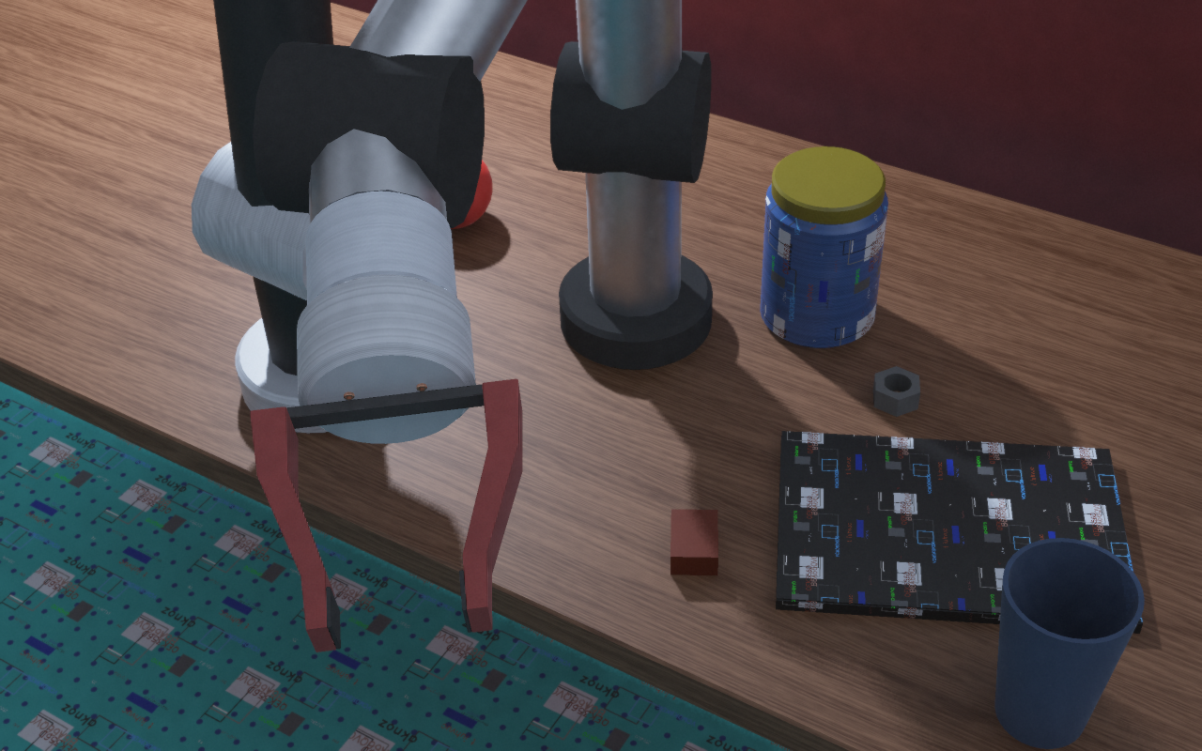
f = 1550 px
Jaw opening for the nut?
1.3 inches

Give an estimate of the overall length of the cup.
4.9 inches

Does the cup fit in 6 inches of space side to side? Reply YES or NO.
YES

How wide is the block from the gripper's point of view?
1.2 inches

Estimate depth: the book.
40.9 inches

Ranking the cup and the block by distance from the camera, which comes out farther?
the block

